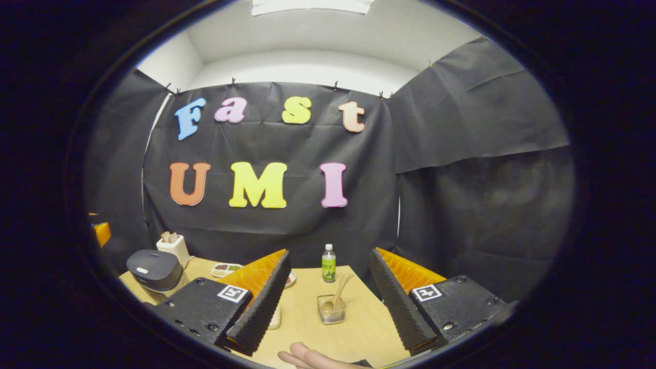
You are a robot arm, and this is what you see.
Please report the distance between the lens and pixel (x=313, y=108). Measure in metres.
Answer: approx. 1.065 m
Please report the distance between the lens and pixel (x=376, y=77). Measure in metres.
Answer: approx. 1.282 m
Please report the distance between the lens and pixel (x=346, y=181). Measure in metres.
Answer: approx. 1.031 m
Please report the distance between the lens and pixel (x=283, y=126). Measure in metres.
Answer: approx. 1.000 m
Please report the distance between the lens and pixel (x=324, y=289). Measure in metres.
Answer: approx. 0.581 m
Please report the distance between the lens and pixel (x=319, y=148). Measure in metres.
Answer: approx. 1.037 m
